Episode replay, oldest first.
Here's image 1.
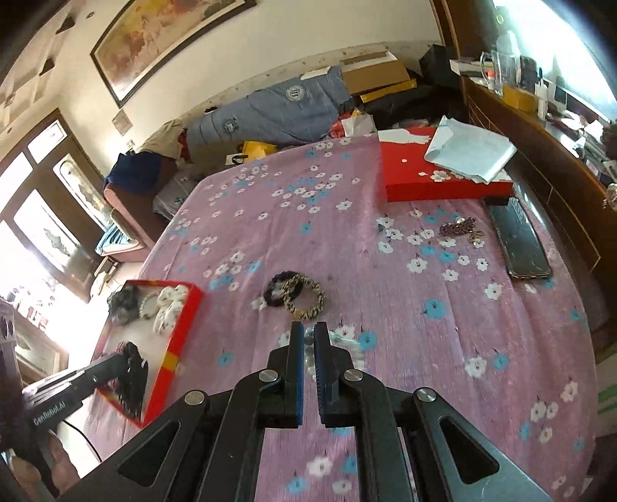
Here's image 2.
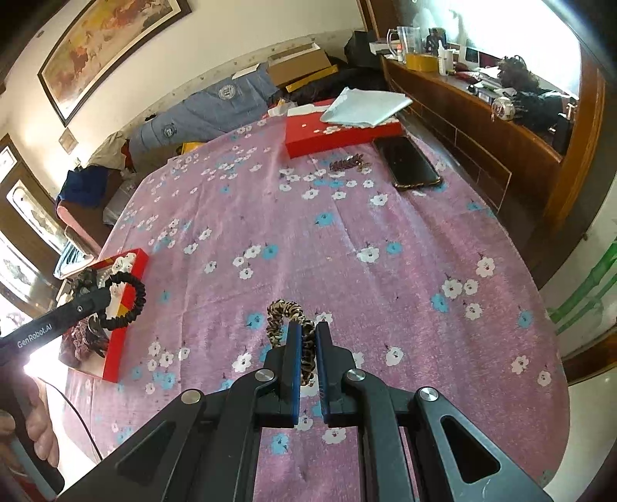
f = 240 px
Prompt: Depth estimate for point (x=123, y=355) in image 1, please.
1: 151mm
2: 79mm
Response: 1

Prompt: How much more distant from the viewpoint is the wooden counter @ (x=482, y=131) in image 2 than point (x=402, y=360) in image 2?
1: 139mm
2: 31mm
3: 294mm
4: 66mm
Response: 1

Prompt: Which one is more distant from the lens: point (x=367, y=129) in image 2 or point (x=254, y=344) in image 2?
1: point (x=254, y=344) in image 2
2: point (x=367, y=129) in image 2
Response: 2

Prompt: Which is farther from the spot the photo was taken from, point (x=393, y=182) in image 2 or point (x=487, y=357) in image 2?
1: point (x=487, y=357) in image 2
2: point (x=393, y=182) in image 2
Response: 2

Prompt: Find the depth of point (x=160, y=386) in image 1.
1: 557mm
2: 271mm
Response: 2

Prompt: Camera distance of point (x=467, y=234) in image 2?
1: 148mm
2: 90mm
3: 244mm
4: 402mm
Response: 3

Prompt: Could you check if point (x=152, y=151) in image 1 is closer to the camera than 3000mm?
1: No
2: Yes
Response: 2

